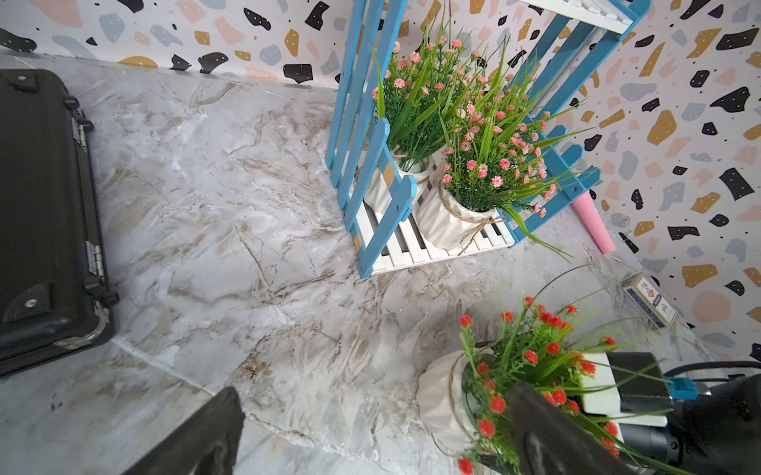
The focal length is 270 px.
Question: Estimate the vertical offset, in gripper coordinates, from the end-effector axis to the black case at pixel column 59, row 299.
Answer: 3.8 cm down.

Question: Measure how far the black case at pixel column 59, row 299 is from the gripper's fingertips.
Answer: 26.8 cm.

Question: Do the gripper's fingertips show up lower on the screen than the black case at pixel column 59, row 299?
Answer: Yes.

